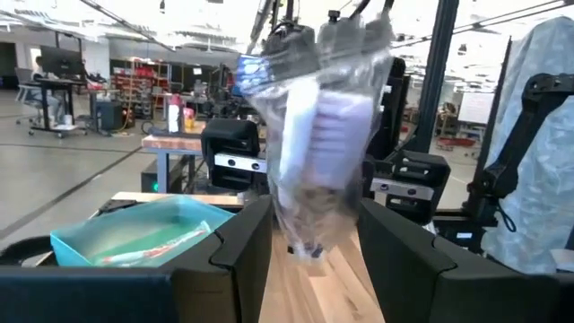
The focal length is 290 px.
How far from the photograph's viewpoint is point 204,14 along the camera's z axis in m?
4.969

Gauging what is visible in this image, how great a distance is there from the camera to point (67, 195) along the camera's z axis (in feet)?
9.467

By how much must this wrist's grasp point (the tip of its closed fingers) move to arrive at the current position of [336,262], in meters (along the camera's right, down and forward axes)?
(0.084, 0.175, 0.460)

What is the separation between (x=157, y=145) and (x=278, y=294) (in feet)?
4.531

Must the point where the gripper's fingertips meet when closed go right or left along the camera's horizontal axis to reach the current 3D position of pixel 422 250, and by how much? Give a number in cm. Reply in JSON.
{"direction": "right", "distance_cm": 2.1}

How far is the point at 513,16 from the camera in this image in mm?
4158

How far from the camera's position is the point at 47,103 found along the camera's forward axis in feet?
16.318

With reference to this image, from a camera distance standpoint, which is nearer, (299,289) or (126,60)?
(299,289)

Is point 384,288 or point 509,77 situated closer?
point 384,288

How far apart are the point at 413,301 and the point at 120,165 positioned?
4.567 metres

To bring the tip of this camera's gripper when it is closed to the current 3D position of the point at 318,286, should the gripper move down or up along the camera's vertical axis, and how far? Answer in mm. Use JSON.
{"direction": "down", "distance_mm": 188}

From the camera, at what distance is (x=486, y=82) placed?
4.822 metres

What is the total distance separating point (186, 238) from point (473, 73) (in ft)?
18.415

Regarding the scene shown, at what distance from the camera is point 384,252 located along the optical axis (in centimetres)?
8.2

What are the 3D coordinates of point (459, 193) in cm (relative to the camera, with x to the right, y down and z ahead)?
(215.2, 37.1, 363.2)

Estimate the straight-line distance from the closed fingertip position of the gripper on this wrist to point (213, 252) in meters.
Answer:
0.052

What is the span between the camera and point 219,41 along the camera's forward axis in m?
5.115

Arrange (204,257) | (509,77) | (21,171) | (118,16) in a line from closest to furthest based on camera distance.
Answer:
(204,257) < (509,77) < (21,171) < (118,16)

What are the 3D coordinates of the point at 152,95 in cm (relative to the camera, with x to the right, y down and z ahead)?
(-252.2, -126.8, 536.3)

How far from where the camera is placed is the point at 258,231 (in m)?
0.079

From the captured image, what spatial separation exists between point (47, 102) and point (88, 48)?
1175 millimetres

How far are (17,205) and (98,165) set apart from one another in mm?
1363

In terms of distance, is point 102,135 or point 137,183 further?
point 102,135

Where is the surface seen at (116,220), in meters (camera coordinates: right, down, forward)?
(-0.329, 0.107, 0.549)

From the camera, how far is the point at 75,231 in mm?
482

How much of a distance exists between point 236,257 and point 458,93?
588.3cm

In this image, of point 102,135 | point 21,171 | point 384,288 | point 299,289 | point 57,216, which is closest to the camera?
point 384,288
